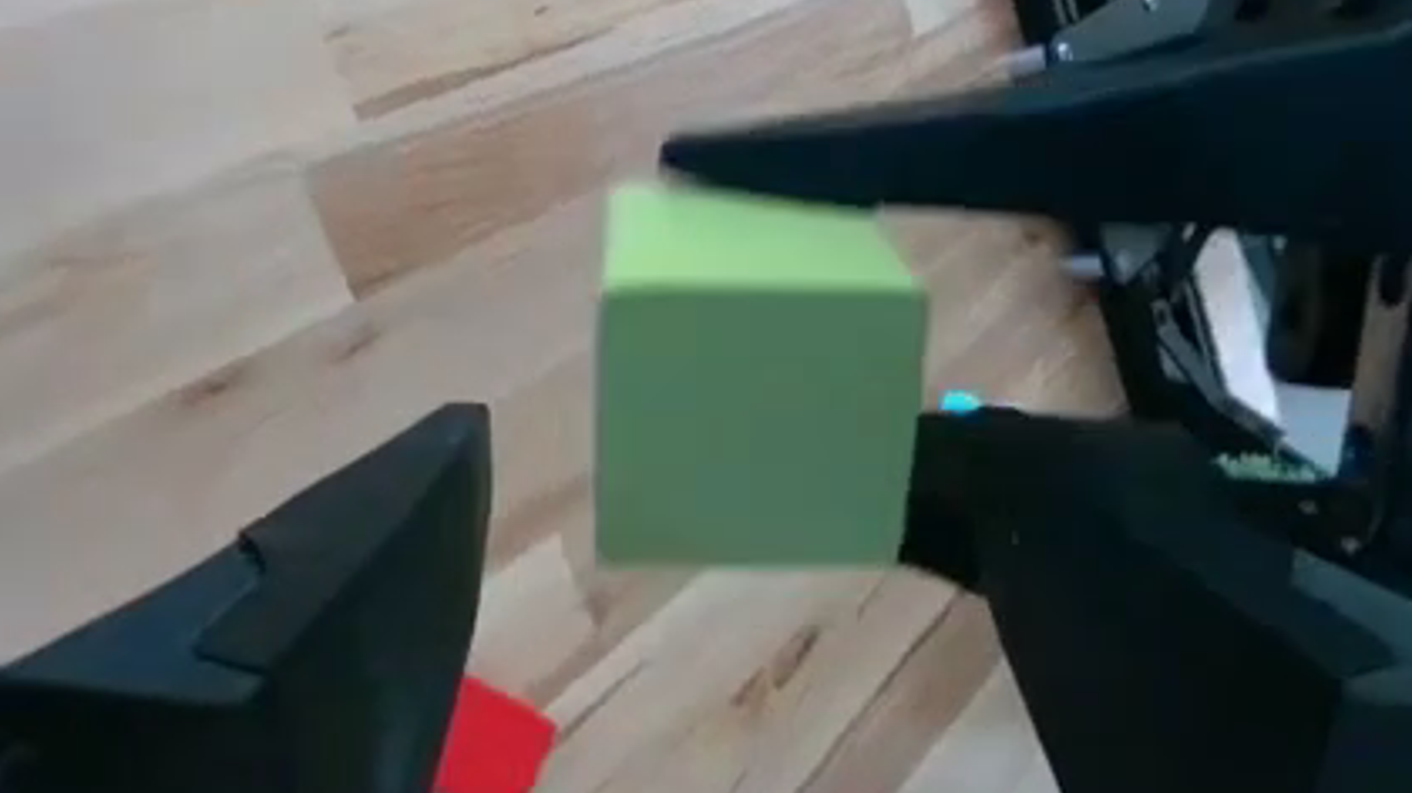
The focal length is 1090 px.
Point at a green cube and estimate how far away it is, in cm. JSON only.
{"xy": [751, 378], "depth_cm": 10.9}
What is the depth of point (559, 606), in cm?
32.0
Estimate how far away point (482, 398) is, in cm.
31.0
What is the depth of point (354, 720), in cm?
6.7
